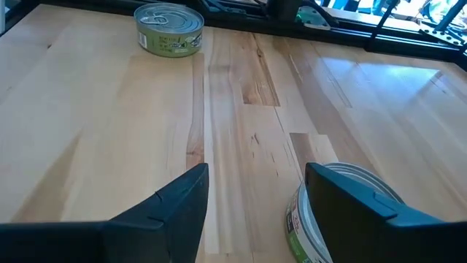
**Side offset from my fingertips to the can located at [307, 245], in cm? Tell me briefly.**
Estimate: 3.3 centimetres right.

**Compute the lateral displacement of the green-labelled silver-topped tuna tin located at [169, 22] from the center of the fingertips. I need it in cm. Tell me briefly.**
I'd say 10.0 centimetres left.

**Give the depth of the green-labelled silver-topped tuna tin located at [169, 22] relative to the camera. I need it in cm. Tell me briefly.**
Roughly 30.5 centimetres.

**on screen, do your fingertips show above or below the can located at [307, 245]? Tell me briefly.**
In the photo, the fingertips are above the can located at [307, 245].

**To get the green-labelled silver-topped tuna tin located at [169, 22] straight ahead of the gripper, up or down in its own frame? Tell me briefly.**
It's up.

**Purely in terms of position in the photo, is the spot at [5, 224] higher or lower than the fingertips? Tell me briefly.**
The spot at [5, 224] is lower in the photo.

